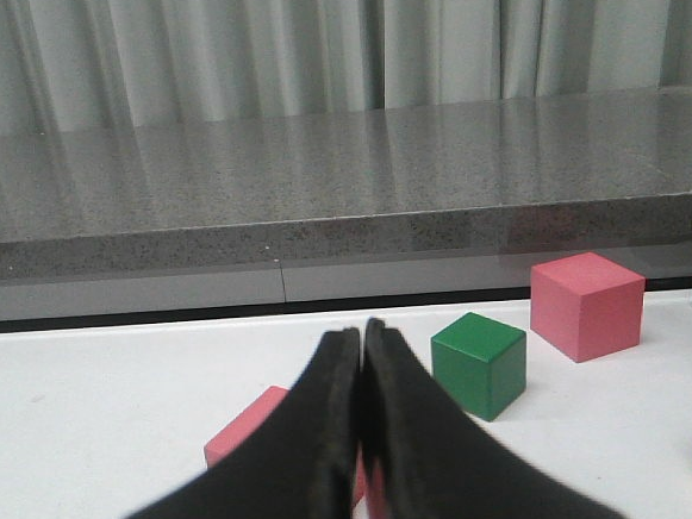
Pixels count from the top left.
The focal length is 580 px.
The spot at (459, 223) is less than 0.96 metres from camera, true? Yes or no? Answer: Yes
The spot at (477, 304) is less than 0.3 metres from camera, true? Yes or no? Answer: No
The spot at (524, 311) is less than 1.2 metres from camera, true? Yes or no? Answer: Yes
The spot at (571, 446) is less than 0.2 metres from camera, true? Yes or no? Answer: No
